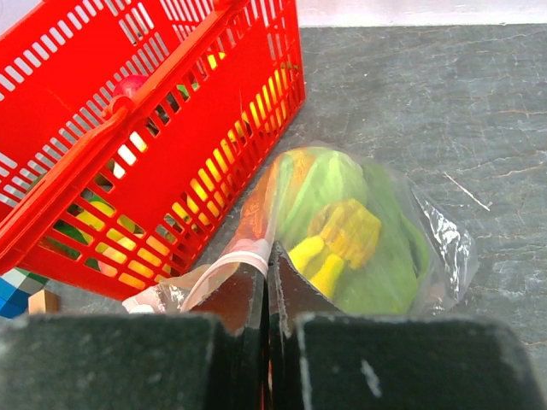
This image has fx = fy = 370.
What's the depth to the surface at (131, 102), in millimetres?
283mm or so.
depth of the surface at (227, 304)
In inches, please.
3in from the camera.
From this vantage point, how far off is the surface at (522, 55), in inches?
Approximately 20in.
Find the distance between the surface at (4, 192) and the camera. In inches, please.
19in.
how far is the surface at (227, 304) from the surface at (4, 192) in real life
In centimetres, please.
52cm or so.
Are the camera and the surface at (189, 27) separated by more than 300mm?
yes
